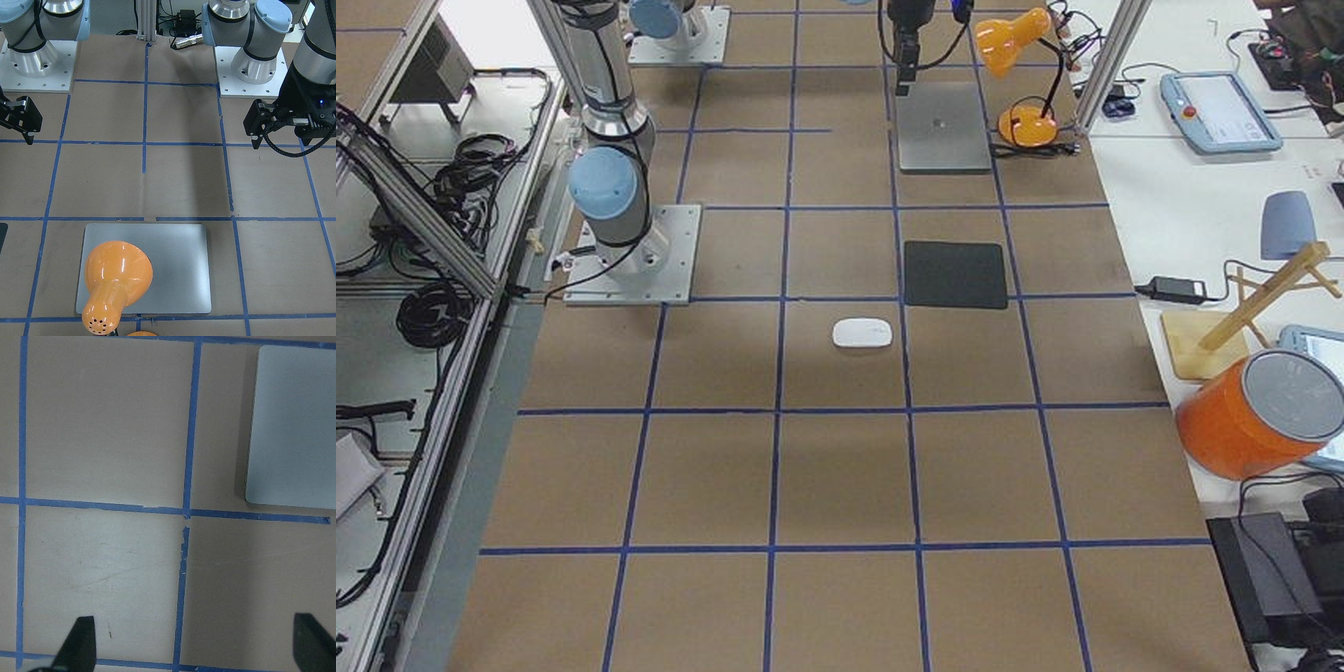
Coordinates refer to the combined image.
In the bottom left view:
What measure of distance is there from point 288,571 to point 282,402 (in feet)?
0.789

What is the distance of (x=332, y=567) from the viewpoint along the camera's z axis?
472mm

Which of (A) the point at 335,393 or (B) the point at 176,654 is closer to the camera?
(A) the point at 335,393

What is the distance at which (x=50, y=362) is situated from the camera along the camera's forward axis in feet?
1.483

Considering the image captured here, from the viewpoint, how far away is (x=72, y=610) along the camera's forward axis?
490 millimetres

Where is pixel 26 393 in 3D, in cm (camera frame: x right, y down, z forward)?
(-19.9, -15.7, 45.7)

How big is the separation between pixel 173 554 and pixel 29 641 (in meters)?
0.261

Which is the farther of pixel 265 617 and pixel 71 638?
pixel 265 617

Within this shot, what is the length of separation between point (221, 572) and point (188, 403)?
248 mm

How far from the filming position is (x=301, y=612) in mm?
481

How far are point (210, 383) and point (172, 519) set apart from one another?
0.197 metres

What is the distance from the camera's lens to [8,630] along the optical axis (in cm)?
49.6

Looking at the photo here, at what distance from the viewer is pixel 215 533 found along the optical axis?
0.472 meters

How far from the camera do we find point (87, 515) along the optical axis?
0.474 metres

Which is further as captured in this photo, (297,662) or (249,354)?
(249,354)

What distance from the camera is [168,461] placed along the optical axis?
0.463 metres

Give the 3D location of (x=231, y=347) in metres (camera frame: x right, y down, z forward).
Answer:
(0.087, -0.214, 0.444)
